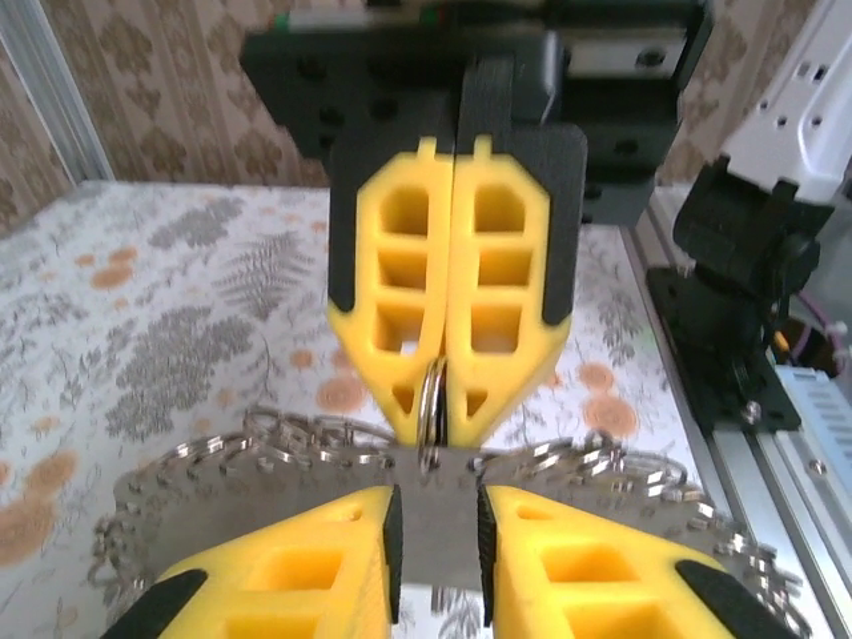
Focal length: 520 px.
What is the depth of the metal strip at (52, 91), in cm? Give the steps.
Actual span: about 5.5 cm
Endpoints: (32, 100), (73, 82)
Span in the image = sqrt((73 - 32)^2 + (100 - 82)^2) = 45 px
Distance = focal length * actual span / span in the image = 520 * 5.5 / 45 = 63.6 cm
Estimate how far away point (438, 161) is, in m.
0.104
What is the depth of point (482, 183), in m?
0.103
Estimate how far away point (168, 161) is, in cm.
74.1
